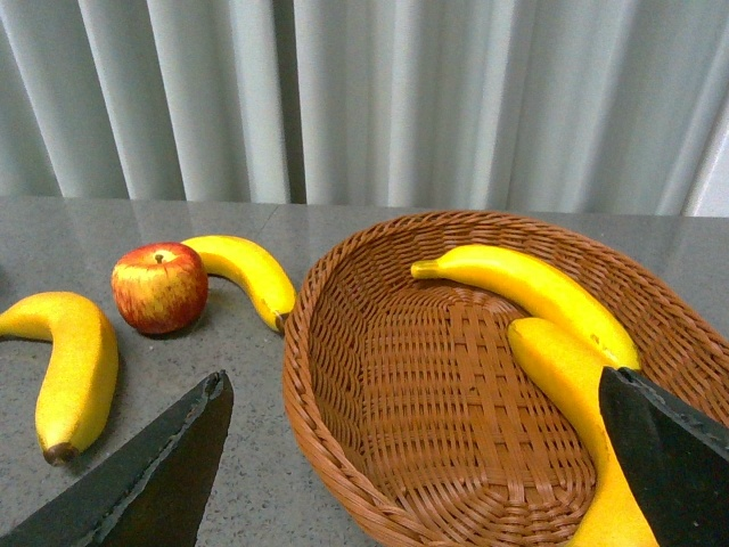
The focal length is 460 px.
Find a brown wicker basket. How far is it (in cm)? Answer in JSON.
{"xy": [428, 433], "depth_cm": 27.4}
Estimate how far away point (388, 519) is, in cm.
16.9
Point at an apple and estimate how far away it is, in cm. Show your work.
Position in the image: (161, 278)
Endpoints: (147, 245), (175, 330)
Span in pixels = sqrt((175 - 147)^2 + (330 - 245)^2) = 89 px
Physical span ≈ 7.2 cm
Distance from the camera = focal length * physical span / span in pixels = 460 * 7.2 / 89 = 37.2 cm
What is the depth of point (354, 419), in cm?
27.7
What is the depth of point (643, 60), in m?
0.549
